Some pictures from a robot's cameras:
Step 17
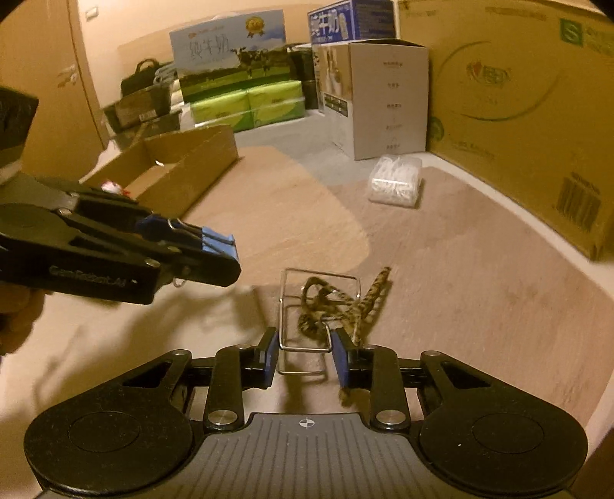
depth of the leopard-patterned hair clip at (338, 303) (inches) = 7.9
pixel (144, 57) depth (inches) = 44.5
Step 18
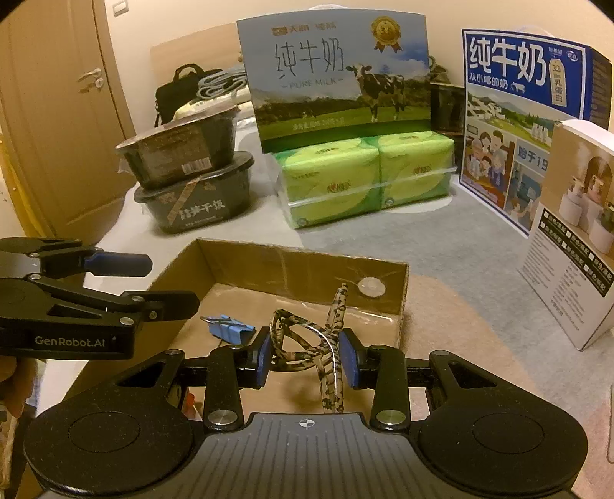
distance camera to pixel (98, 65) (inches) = 36.2
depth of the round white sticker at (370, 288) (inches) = 9.6
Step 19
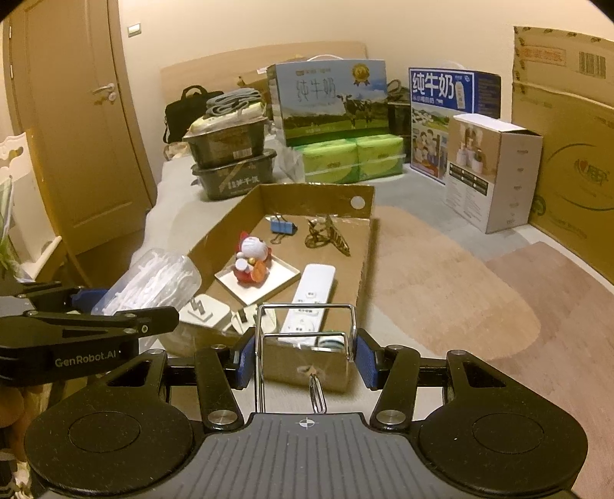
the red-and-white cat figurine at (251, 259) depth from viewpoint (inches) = 14.5
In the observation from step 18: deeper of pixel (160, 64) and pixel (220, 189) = pixel (160, 64)
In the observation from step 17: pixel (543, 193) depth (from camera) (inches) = 9.6
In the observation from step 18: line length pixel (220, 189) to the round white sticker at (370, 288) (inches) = 10.9
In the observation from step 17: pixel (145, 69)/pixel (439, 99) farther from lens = pixel (145, 69)
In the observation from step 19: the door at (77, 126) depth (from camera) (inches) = 46.7
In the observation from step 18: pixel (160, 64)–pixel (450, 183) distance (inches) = 54.9
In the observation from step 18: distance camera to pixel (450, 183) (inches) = 17.2
